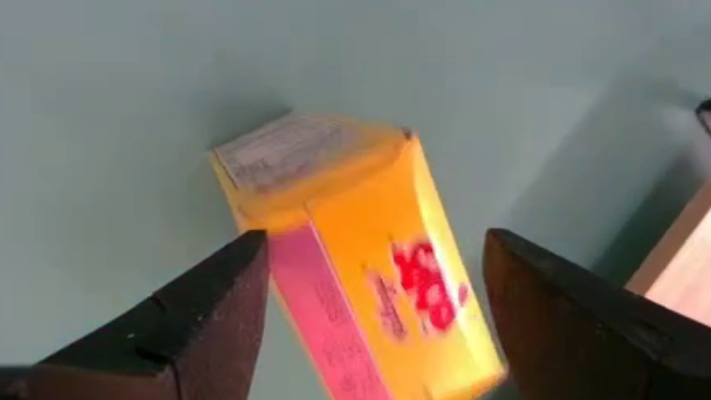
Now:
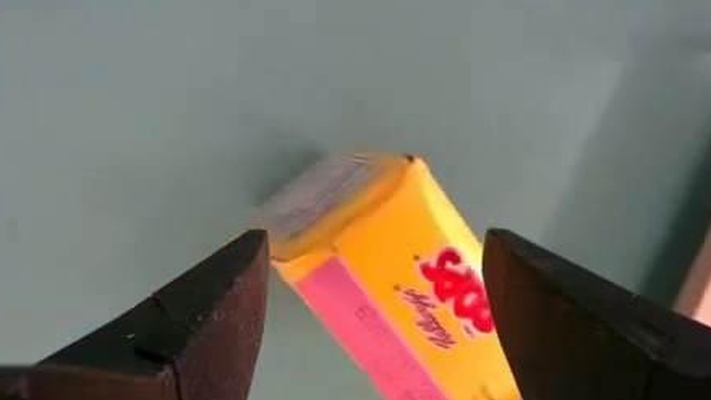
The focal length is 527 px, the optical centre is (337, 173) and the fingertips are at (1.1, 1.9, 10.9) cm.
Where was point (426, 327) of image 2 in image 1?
[383, 315]
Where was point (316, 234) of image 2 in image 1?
[288, 193]
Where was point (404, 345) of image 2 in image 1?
[357, 330]
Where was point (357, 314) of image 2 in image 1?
[316, 290]
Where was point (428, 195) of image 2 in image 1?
[417, 178]
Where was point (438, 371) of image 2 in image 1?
[384, 362]
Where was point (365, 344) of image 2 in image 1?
[317, 322]
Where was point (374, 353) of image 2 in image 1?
[325, 334]
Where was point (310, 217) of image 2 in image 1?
[281, 174]
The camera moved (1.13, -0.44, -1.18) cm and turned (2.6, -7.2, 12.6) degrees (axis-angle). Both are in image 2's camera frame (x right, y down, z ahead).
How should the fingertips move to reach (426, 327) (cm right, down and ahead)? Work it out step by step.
Same point in image 1: (383, 315)
Lens distortion: small
Without the rotation = (383, 315) rotated by (-2.6, 7.2, -12.6) degrees = (485, 323)
Parallax in x = 485 - 426 = 59 px
Pixels from centre = 485 - 337 = 148 px
Depth = (focal length × move right - pixels from centre × move ahead) / parallax = (527 × 1.13 - 148 × (-1.18)) / 59 = (595.51 - (-174.64)) / 59 = 770.15 / 59 = 13.1 cm
Right of the camera = (x - centre x) × depth / focal length = (426 - 337) × 13.1 / 527 = 2.2 cm
Down from the camera = (y - centre y) × depth / focal length = (327 - 173) × 13.1 / 527 = 3.8 cm
From the fingertips = (right, down, depth) - fingertips = (2.2, 3.8, 13.1) - (1.1, 1.9, 10.9) = (1.1, 1.9, 2.2) cm
Between the fingers? no
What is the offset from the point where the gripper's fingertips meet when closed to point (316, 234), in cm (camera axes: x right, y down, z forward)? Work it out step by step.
Same point in image 1: (288, 193)
Lens distortion: small
Without the rotation = (288, 193) rotated by (-2.6, 7.2, -12.6) degrees = (362, 220)
Parallax in x = 362 - 316 = 46 px
Pixels from centre = 362 - 337 = 25 px
Depth = (focal length × move right - pixels from centre × move ahead) / parallax = (527 × 1.13 - 25 × (-1.18)) / 46 = (595.51 - (-29.5)) / 46 = 625.01 / 46 = 13.6 cm
Right of the camera = (x - centre x) × depth / focal length = (316 - 337) × 13.6 / 527 = -0.5 cm
Down from the camera = (y - centre y) × depth / focal length = (234 - 173) × 13.6 / 527 = 1.6 cm
From the fingertips = (right, down, depth) - fingertips = (-0.5, 1.6, 13.6) - (1.1, 1.9, 10.9) = (-1.6, -0.3, 2.7) cm
Between the fingers? no
